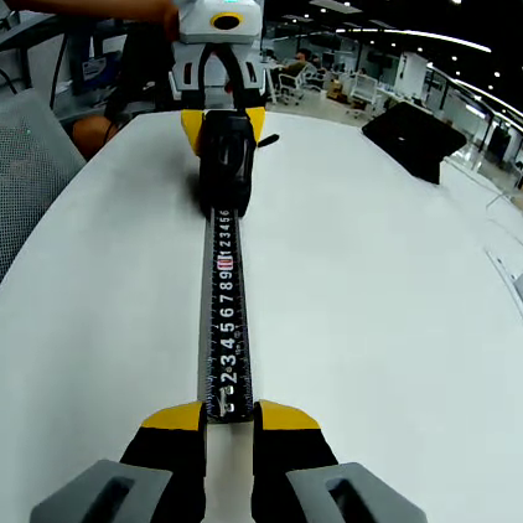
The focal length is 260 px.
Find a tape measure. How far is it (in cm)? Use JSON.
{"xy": [229, 384], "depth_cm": 12.5}
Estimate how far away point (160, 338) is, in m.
0.154
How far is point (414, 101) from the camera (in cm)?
322.5
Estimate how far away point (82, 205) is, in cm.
24.6
